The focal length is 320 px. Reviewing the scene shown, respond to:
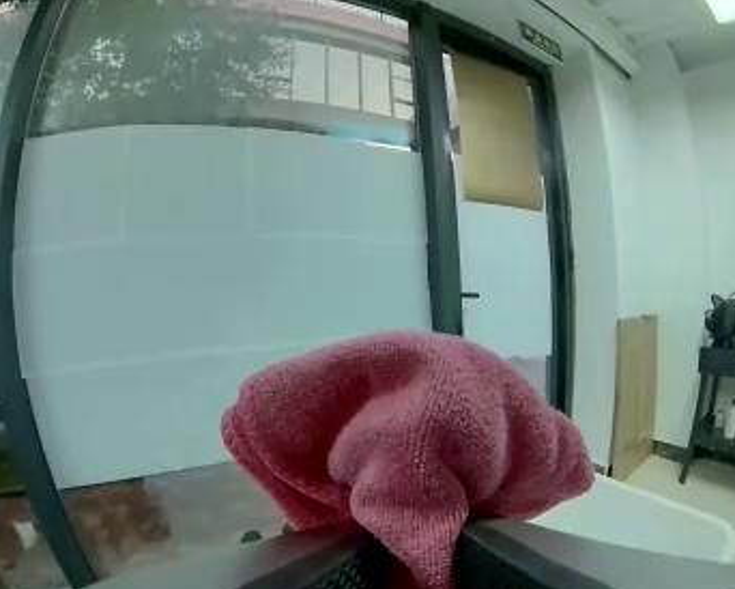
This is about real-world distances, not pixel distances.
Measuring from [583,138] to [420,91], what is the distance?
0.941m

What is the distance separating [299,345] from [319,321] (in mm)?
109

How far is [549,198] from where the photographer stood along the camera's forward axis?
1.618m

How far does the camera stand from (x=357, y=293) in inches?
48.05

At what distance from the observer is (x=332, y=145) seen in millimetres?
1207

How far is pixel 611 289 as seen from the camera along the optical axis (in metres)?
1.414

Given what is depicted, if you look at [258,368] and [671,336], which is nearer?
[258,368]

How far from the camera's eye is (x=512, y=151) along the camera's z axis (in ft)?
5.033

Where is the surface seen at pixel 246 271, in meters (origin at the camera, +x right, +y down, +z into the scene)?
(-0.405, -0.082, 1.081)

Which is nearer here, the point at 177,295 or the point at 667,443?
the point at 177,295

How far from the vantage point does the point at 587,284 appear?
1.539 meters

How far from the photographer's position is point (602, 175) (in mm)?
1433

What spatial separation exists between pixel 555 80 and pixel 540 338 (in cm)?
152.7

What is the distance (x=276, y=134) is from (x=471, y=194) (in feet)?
2.801

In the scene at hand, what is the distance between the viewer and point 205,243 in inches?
40.85

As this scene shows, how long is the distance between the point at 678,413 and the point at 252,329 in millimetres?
2384

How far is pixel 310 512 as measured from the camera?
3.73 inches

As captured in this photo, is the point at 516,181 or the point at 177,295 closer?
the point at 177,295

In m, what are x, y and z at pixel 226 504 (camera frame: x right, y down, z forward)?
(-0.537, 0.736, 0.990)

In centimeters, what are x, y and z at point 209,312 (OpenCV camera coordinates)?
(-51.8, 4.7, 103.2)

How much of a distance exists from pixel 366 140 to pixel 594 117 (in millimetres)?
1254
